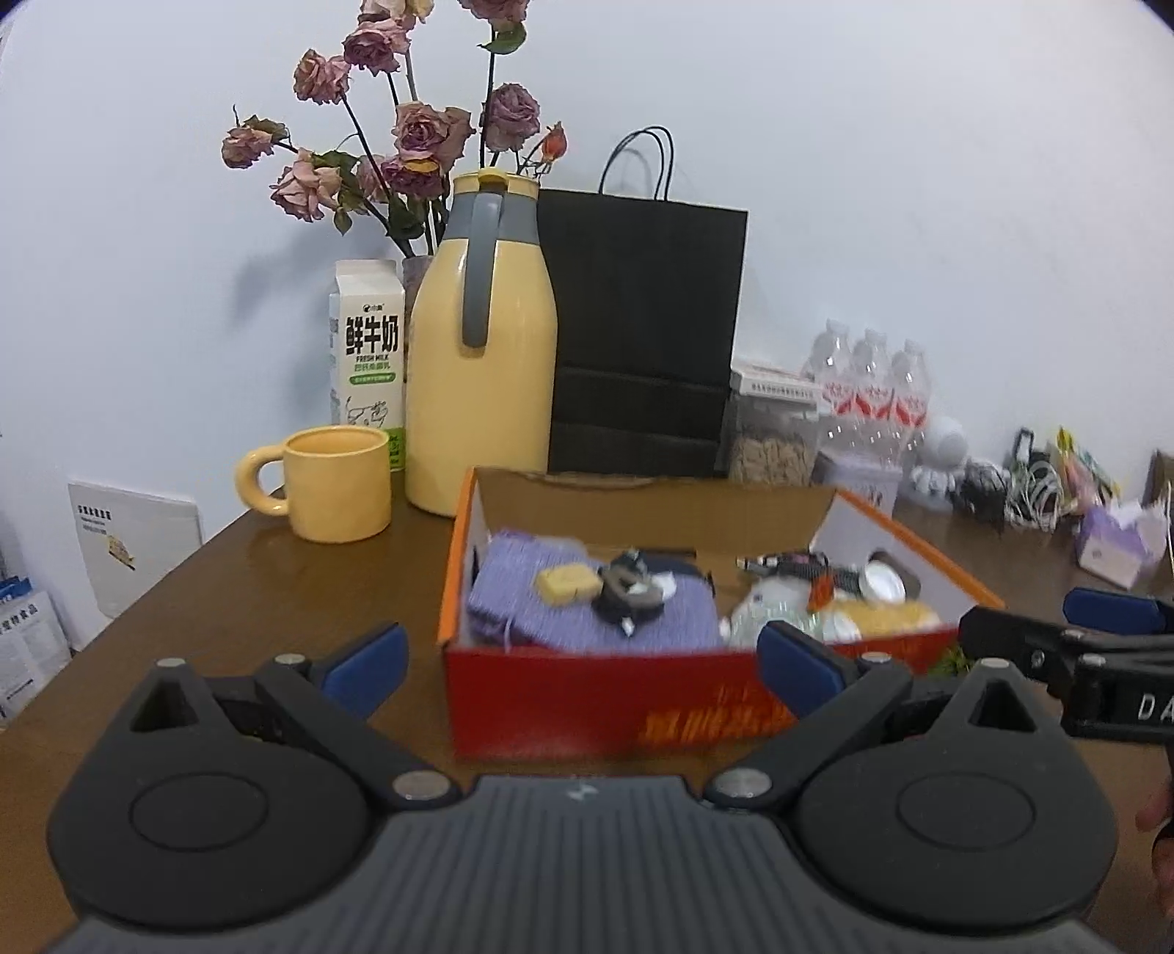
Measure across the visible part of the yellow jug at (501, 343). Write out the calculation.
Real size ≈ 13.4 cm
Edges: (408, 339), (556, 346)
Size in pixels = √((556 - 408)² + (346 - 339)²) = 148 px
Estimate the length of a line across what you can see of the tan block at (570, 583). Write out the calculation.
Real size ≈ 3.7 cm
Edges: (536, 590), (600, 578)
Size in pixels = √((600 - 536)² + (590 - 578)²) = 65 px
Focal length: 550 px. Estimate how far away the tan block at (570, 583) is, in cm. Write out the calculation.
Depth = focal length · real size / size in pixels = 550 · 3.7 / 65 = 31.3 cm
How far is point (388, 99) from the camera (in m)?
0.565
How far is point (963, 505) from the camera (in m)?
0.676
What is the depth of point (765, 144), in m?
0.583
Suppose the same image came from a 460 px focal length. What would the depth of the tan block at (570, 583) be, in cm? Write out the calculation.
Depth = focal length · real size / size in pixels = 460 · 3.7 / 65 = 26.2 cm
